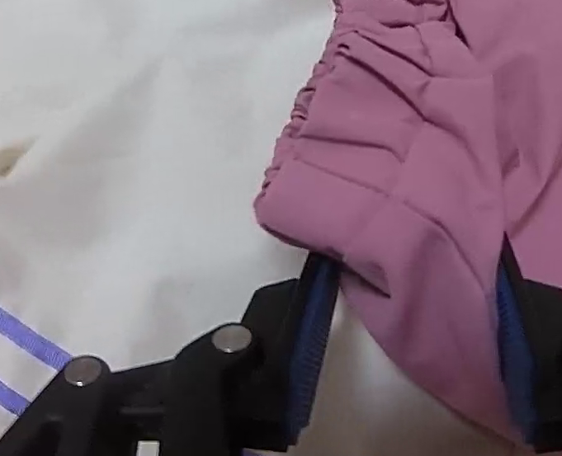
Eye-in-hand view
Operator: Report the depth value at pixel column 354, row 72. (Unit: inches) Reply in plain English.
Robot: Its depth is about 5.1 inches.
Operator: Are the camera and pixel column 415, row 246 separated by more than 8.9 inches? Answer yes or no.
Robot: no
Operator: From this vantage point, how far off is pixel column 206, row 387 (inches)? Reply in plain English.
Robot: Depth: 3.1 inches.
